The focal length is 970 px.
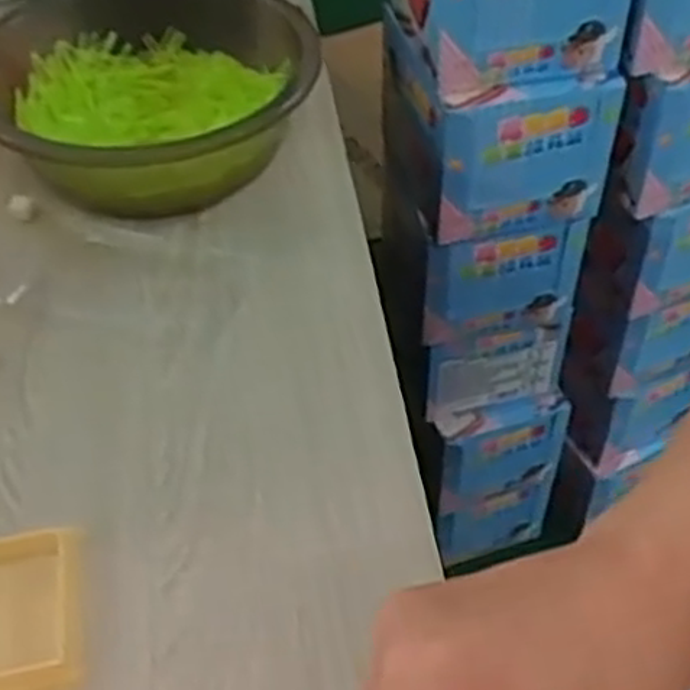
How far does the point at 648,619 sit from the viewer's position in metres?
0.26

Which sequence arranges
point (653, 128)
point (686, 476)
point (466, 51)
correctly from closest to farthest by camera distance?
point (686, 476), point (466, 51), point (653, 128)

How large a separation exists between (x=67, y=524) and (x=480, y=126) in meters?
0.42

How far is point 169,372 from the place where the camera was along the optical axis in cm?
54.7

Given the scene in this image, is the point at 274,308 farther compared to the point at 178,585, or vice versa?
the point at 274,308

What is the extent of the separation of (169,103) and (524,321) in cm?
39.4

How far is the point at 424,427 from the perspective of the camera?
100.2 centimetres

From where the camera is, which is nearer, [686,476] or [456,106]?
[686,476]

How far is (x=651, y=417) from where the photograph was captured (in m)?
1.08

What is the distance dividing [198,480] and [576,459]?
71.7 cm

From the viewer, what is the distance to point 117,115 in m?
0.68

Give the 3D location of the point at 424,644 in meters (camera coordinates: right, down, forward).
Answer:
(0.020, 0.076, 0.247)

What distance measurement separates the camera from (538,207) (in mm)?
788

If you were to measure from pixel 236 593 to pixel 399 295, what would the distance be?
0.60m

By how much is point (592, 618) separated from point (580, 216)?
611 millimetres

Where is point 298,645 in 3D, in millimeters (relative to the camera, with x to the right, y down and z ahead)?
(-20, 131, 426)

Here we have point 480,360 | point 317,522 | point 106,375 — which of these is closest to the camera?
point 317,522

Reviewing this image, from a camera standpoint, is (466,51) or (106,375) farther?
(466,51)

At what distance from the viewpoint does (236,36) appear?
766 mm

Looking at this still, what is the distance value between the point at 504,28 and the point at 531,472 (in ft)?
1.80

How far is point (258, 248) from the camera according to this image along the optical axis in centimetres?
59.6

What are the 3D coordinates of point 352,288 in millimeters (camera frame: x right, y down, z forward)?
(4, -33, 562)

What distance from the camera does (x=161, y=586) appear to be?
1.487 feet
